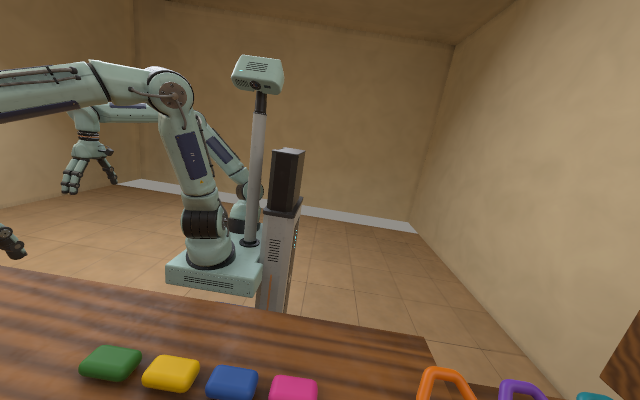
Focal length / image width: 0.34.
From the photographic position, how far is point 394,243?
11.141ft

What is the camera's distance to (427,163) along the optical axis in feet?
13.25

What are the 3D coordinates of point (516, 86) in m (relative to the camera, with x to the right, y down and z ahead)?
(1.903, -1.099, 2.278)

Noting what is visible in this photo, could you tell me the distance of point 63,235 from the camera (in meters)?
2.31

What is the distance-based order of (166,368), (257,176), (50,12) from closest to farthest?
(166,368), (257,176), (50,12)

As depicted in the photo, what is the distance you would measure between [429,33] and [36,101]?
435.4cm

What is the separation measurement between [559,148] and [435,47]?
2834mm

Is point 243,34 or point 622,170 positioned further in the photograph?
point 243,34

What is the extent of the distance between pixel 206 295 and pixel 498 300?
247.7 centimetres

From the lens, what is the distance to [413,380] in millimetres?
581

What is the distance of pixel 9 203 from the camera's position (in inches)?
105.79

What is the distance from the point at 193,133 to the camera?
612 mm

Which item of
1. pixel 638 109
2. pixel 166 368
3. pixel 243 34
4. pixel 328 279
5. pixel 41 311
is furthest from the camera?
pixel 243 34

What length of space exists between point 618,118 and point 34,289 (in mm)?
2811

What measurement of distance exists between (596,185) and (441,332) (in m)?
1.42

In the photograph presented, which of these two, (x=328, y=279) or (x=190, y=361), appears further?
(x=328, y=279)

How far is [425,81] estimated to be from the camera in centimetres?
385.4

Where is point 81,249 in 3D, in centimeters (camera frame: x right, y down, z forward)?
(-217.4, 45.1, 214.4)

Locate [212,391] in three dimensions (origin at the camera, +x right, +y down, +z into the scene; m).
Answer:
(-0.212, 0.378, 0.464)

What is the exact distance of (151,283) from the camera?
1.86 m

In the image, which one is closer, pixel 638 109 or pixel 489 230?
pixel 638 109

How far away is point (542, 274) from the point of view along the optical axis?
172.2 cm

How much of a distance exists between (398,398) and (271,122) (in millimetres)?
4175
